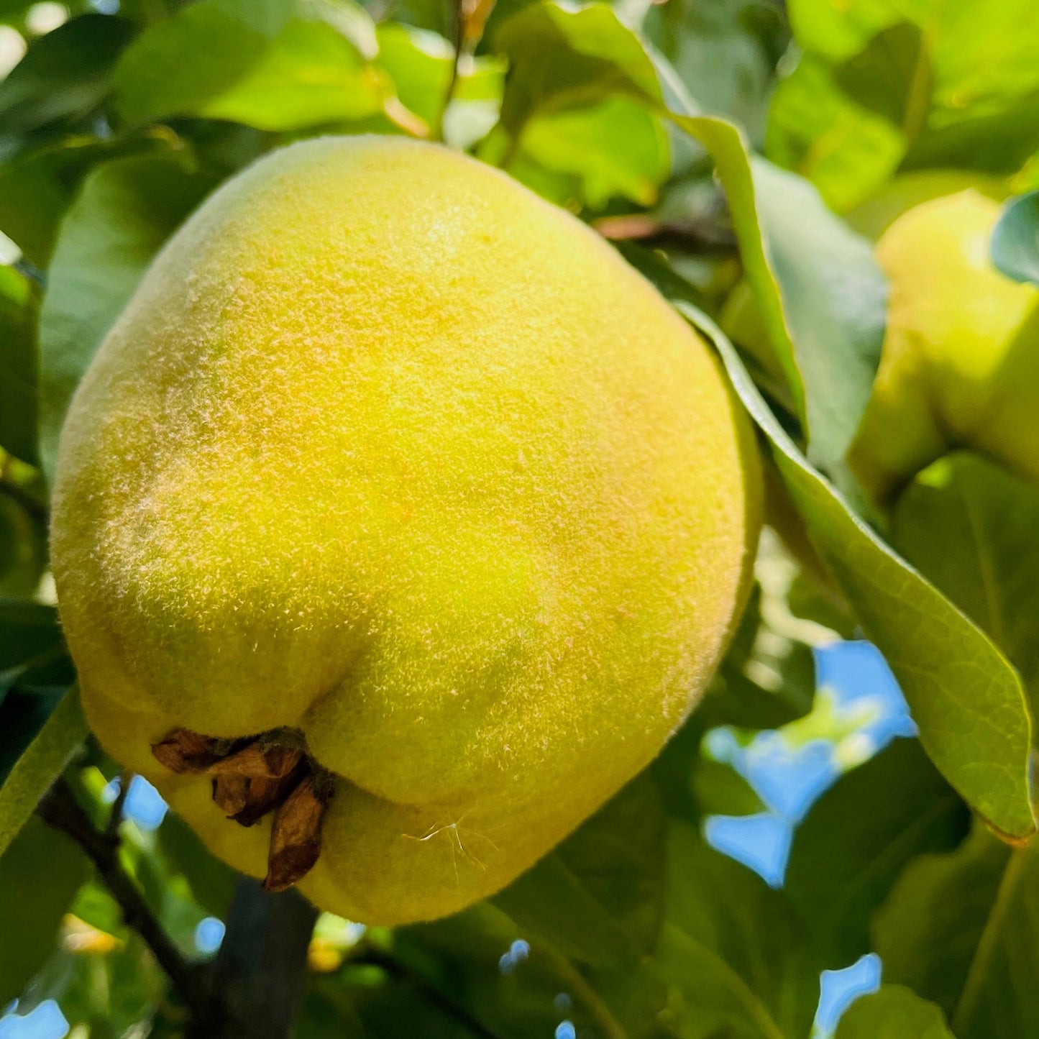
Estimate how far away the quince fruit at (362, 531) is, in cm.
26.1
